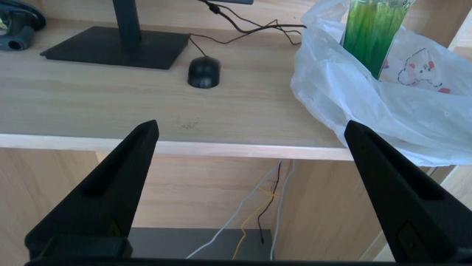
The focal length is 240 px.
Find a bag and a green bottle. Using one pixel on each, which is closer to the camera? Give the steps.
Bag: pixel (399, 88), depth ≈ 22.8 cm
Green bottle: pixel (375, 29), depth ≈ 27.5 cm
Comparison: 22.8 < 27.5
Closer: bag
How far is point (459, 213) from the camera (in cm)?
7.3
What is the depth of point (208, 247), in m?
1.075
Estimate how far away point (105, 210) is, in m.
0.077
